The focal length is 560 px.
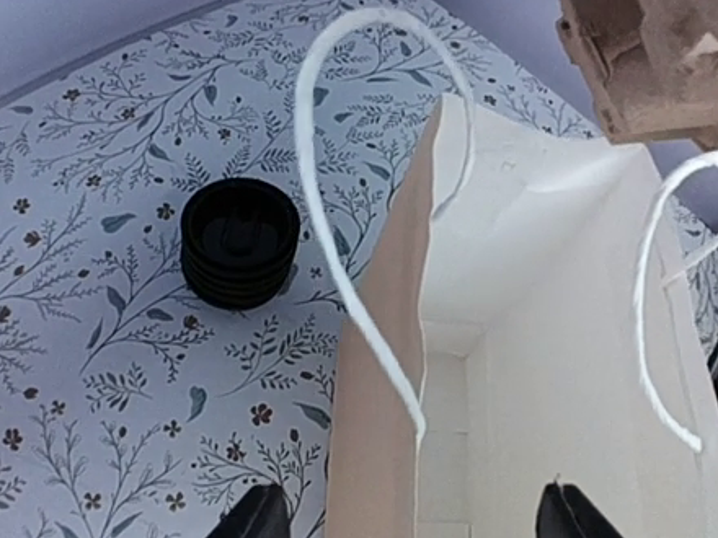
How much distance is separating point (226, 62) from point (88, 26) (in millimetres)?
171

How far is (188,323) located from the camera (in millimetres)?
433

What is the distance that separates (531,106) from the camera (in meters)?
0.65

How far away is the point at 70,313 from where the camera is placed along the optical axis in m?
0.42

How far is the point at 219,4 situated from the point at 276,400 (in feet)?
1.64

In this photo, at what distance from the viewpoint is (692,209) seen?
25.76 inches

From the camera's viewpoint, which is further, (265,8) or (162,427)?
(265,8)

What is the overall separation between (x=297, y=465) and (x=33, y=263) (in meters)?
0.28

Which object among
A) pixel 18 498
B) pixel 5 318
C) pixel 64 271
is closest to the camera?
pixel 18 498

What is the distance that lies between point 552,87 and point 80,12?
2.056 ft

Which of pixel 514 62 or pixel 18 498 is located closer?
pixel 18 498

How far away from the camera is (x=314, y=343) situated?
1.465 feet

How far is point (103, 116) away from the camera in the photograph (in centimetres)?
51.7

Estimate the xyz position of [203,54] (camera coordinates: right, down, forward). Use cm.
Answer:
(-18.1, -24.0, 58.5)

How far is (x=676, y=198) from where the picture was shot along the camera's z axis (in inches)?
24.38

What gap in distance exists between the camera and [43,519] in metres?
0.34

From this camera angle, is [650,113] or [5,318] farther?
[5,318]

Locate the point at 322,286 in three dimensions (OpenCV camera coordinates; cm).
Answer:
(-3.1, 1.5, 47.4)

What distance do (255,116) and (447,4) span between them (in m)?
0.41

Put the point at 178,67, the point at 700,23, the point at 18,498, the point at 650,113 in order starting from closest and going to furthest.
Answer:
the point at 700,23 < the point at 650,113 < the point at 18,498 < the point at 178,67

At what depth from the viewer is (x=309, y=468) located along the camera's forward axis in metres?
0.40

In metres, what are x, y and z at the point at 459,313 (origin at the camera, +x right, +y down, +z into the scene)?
(0.073, 0.033, 0.400)

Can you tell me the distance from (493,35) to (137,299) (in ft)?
2.03
